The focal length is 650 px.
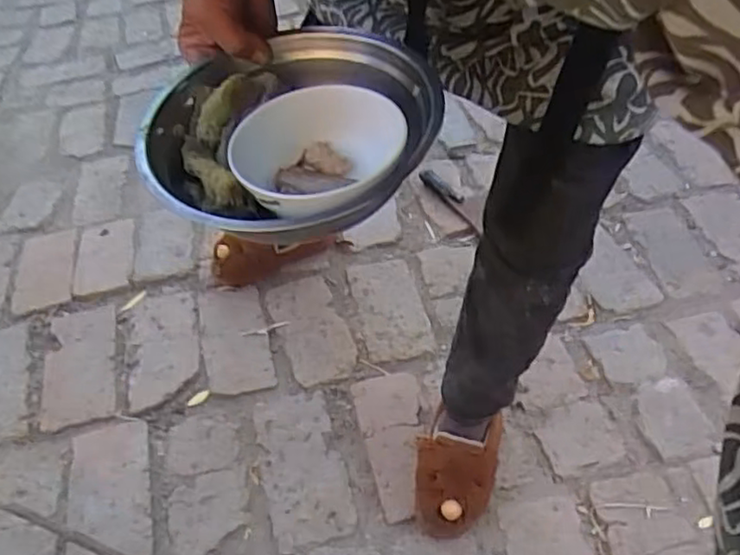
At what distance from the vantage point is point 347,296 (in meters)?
1.155

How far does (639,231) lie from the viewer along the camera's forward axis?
124.0cm

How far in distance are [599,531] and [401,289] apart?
1.660ft

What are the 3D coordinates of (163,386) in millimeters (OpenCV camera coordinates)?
(-328, 174, 1032)

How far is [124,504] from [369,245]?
0.614 metres

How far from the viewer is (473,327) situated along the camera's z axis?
76.9cm

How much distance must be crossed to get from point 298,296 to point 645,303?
23.84 inches

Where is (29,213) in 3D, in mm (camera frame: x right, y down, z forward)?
(-710, -133, 1354)

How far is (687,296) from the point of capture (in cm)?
112.9

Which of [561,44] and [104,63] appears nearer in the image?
[561,44]

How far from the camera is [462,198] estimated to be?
1300mm

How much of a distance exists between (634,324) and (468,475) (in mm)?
436

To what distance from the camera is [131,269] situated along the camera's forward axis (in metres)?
1.218

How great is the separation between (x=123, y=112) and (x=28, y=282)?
1.949 feet

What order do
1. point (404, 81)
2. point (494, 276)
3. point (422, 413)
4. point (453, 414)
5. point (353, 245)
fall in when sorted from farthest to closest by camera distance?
point (353, 245) → point (422, 413) → point (453, 414) → point (494, 276) → point (404, 81)

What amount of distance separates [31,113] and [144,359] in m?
0.931

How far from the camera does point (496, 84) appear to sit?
1.946 ft

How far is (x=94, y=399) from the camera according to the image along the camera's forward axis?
40.47 inches

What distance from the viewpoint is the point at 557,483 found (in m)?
0.910

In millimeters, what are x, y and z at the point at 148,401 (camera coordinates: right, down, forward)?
(-348, 194, 1017)

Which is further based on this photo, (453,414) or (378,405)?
(378,405)

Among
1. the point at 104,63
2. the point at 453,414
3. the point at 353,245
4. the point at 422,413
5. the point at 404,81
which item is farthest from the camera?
the point at 104,63

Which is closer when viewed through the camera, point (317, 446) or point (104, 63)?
point (317, 446)
